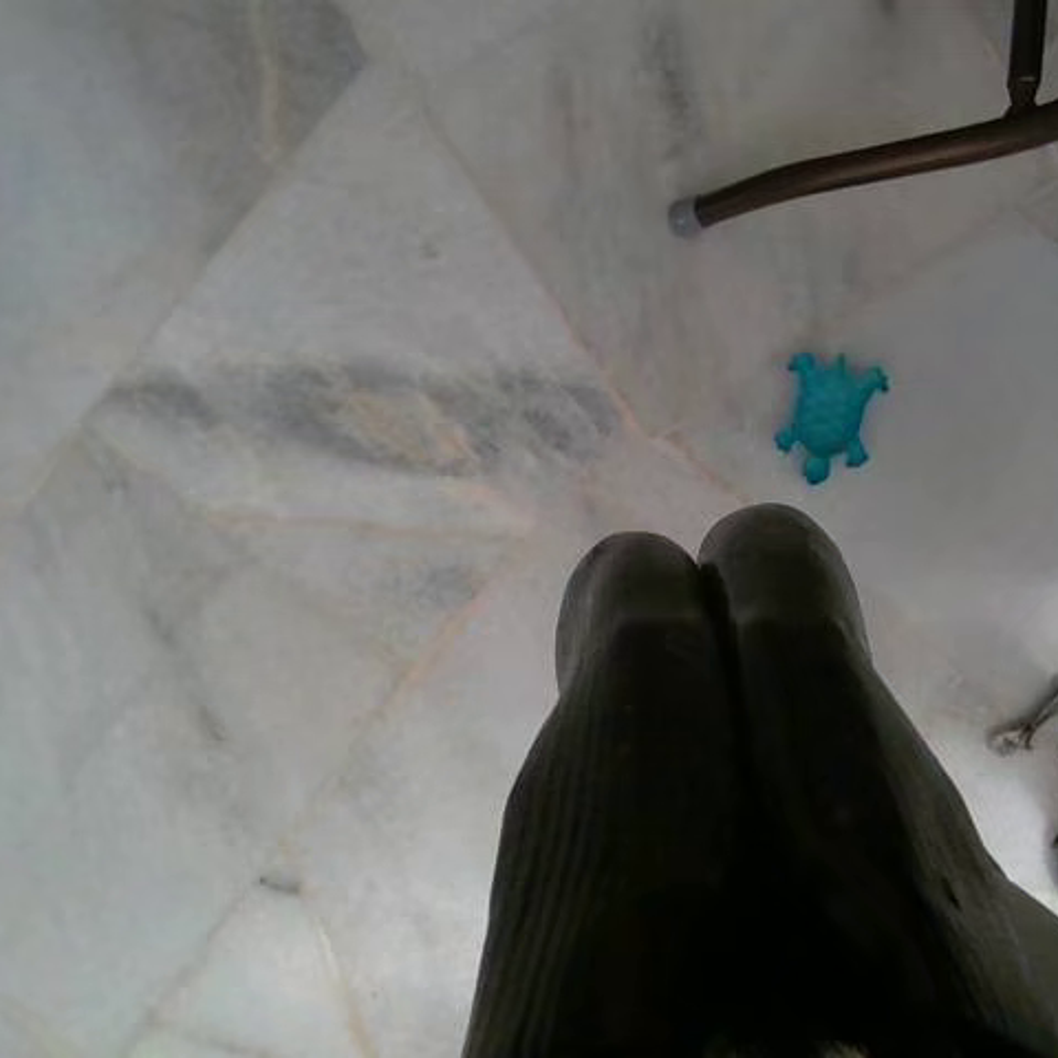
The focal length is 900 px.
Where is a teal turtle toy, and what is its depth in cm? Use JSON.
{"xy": [829, 411], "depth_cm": 63.1}
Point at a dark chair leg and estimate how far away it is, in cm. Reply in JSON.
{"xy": [984, 144], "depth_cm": 50.1}
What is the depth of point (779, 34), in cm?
66.0
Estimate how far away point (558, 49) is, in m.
0.670
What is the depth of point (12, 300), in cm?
69.2
